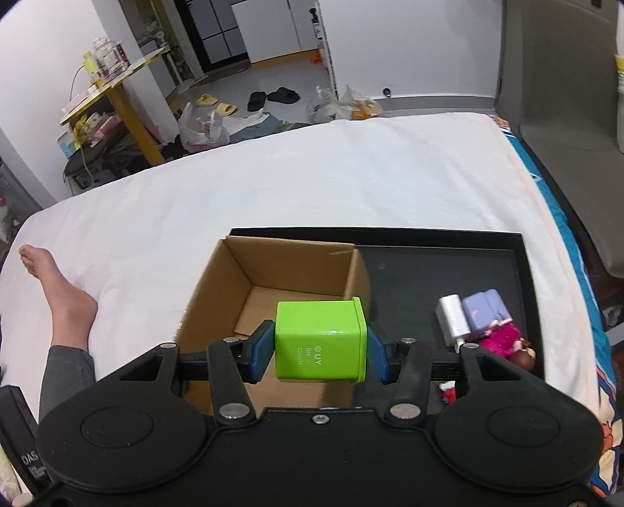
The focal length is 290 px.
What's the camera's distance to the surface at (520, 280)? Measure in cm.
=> 30.9 cm.
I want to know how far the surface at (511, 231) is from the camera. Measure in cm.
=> 34.6 cm.
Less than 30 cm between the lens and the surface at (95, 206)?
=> No.
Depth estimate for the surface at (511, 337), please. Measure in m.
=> 0.244 m.
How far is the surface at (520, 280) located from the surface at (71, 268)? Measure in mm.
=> 928 mm.
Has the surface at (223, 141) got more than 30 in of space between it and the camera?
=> Yes.
